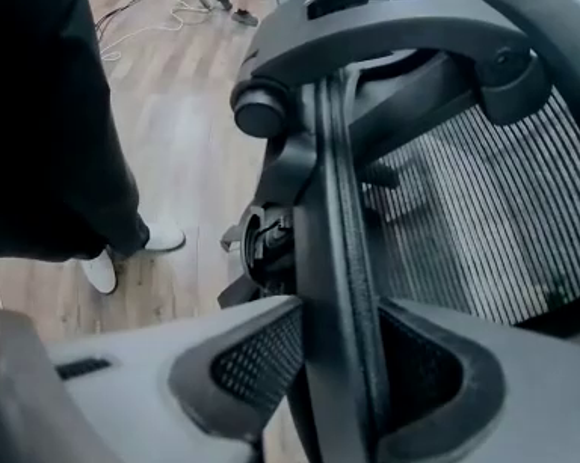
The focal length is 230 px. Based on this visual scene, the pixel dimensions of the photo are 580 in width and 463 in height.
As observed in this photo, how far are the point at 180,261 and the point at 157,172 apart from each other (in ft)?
1.477

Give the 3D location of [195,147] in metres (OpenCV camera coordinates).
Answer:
(-0.535, -0.442, 1.209)

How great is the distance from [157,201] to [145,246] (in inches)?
8.63

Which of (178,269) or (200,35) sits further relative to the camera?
(200,35)

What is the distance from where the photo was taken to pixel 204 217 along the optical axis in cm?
112.5

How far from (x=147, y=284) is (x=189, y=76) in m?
1.292

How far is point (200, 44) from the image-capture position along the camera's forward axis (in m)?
1.443

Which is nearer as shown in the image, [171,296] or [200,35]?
[171,296]

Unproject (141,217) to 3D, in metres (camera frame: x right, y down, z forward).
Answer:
(-0.649, -0.038, 0.965)

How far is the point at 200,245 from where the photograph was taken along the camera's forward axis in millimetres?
1085

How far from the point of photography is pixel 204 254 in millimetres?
1083

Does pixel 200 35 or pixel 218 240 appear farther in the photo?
pixel 200 35

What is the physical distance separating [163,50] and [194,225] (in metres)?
1.343

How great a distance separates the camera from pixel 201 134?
1.243m

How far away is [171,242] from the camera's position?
1.040 m

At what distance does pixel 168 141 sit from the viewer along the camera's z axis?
3.810ft

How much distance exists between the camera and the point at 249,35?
5.528 feet
